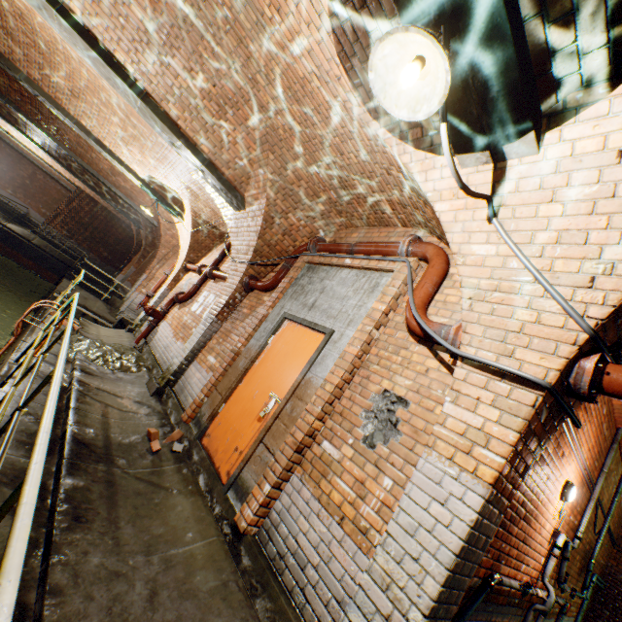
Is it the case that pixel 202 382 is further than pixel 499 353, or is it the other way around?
pixel 202 382

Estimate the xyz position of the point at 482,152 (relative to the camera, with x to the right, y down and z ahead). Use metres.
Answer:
(1.30, -1.20, 2.35)

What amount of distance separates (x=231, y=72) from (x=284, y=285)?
116 inches

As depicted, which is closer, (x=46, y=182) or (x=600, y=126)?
(x=600, y=126)

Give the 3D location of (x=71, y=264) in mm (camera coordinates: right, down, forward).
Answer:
(-15190, -2927, 19719)

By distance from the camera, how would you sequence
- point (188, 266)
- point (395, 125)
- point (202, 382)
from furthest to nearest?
point (188, 266)
point (202, 382)
point (395, 125)

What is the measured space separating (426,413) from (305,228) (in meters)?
4.04

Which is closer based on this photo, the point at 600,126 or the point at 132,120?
the point at 600,126

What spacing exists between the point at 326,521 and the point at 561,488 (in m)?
3.19

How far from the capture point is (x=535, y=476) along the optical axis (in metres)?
3.13

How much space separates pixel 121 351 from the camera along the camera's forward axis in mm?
7684

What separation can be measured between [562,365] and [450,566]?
1405 mm

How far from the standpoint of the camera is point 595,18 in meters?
1.62

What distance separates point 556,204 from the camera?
2.11 meters

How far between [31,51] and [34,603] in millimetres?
9930

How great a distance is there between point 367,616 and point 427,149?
353cm

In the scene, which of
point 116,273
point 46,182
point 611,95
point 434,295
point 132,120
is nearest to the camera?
point 611,95

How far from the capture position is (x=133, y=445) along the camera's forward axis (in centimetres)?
416

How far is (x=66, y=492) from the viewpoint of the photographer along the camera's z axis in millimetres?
2871

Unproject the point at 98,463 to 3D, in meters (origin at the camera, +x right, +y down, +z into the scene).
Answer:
(-2.40, 1.72, 3.52)

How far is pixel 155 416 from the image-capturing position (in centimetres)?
507

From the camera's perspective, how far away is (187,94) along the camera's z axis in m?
4.57

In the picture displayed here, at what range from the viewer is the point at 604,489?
5703 mm
